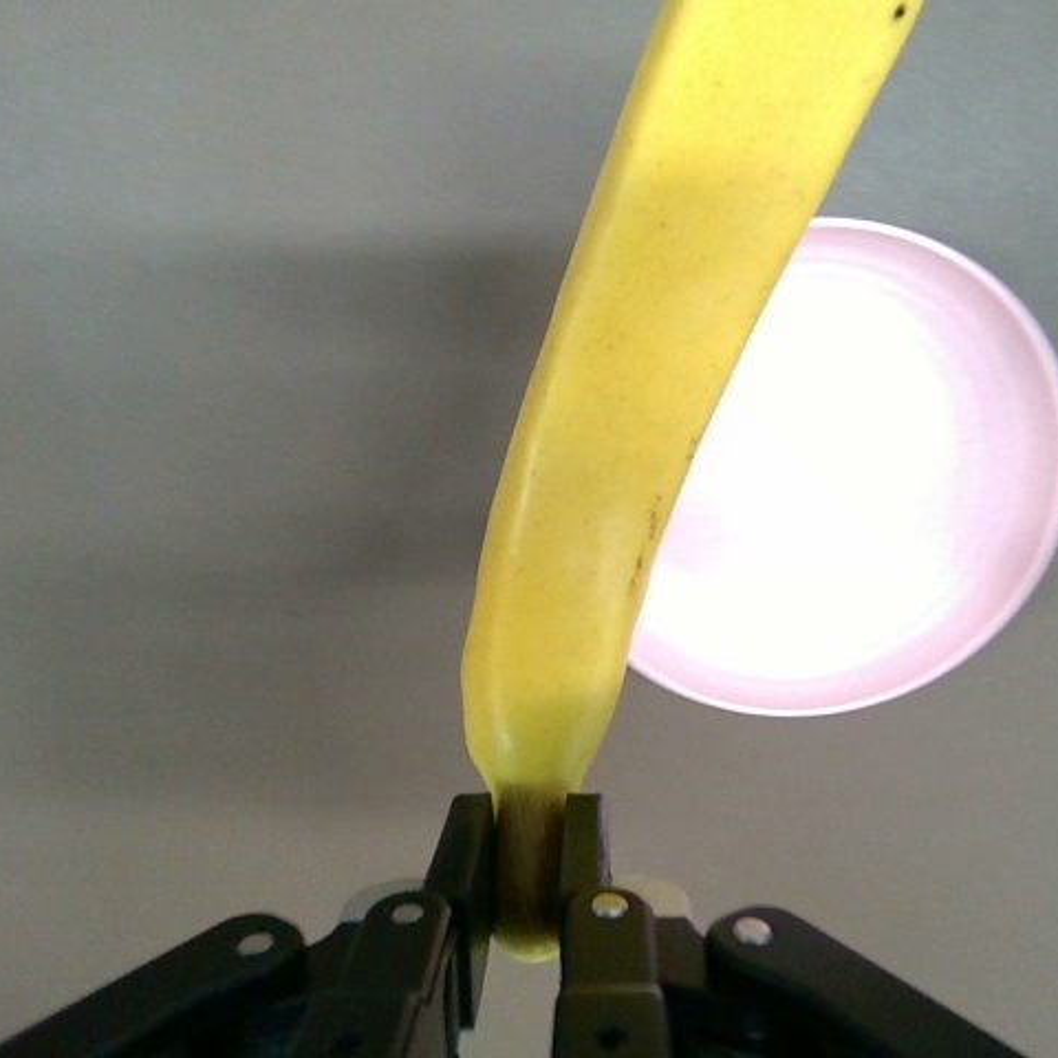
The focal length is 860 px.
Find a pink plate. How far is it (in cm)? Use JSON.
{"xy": [913, 505], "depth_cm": 33.7}
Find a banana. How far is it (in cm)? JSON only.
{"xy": [688, 331], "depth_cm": 13.5}
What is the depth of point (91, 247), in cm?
33.6
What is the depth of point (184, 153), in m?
0.321
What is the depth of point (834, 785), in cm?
39.8
